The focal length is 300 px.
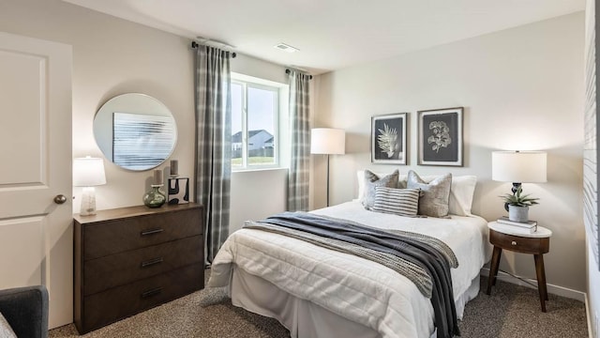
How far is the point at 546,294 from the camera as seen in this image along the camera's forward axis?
98.5 inches

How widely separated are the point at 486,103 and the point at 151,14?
11.0ft

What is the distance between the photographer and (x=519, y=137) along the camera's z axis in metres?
2.89

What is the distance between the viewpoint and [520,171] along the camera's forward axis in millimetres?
2514

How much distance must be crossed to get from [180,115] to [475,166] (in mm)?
3172

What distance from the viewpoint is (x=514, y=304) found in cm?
251

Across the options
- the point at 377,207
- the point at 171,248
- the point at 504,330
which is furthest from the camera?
the point at 377,207

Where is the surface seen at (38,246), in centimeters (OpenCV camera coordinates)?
(-186, 55, 213)

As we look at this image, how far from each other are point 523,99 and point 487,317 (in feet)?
6.64

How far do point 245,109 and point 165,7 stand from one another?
1588 millimetres

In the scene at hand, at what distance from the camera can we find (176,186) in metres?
2.93

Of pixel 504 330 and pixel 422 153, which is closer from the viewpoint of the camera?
pixel 504 330

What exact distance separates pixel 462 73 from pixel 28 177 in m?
3.98

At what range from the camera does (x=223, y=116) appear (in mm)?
3432

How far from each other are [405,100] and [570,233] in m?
2.06

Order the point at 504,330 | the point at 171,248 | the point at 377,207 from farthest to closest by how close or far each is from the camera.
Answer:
the point at 377,207 > the point at 171,248 > the point at 504,330

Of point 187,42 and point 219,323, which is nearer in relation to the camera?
point 219,323

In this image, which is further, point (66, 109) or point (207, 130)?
point (207, 130)

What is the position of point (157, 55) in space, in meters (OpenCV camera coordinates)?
(-1.40, -1.12, 2.96)

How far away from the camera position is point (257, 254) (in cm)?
221

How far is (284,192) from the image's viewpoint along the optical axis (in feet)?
14.1

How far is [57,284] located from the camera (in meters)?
2.22

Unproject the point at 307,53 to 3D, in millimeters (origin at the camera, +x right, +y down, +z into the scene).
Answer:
(86, -1412, 3646)
